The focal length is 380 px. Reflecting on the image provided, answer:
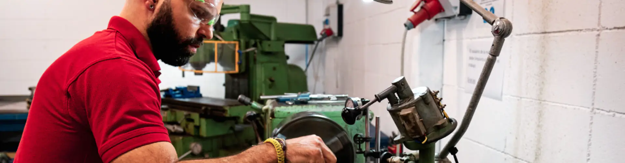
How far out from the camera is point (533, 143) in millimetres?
1140

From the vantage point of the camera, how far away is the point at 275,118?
138 cm

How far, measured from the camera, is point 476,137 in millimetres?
1429

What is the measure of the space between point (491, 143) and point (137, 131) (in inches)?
45.4

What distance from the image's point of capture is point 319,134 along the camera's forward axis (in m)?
1.25

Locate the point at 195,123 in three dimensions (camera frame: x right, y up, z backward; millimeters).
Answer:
(-741, -264, -2410)

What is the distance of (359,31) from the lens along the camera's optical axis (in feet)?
9.00

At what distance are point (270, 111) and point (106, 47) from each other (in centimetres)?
70

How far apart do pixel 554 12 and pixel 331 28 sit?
2401 mm

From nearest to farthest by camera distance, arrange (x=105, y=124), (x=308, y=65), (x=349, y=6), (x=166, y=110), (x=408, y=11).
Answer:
(x=105, y=124) → (x=408, y=11) → (x=166, y=110) → (x=349, y=6) → (x=308, y=65)

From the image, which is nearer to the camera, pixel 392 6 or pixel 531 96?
pixel 531 96

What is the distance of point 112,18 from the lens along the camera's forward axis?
909 mm

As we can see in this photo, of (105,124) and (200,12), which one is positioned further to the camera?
(200,12)

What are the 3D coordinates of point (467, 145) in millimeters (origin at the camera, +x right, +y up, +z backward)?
(606, -249, -1490)

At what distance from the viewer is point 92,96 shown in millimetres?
704

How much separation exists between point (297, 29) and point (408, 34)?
1332mm

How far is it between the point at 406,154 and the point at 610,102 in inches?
19.8

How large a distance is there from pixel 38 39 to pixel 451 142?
3.67 m

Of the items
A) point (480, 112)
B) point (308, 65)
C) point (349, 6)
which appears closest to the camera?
point (480, 112)

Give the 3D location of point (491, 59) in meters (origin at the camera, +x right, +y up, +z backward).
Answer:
(0.46, 0.06, -0.97)

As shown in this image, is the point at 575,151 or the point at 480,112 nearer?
the point at 575,151

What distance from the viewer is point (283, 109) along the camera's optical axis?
1.40 meters

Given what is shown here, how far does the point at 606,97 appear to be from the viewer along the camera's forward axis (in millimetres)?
915
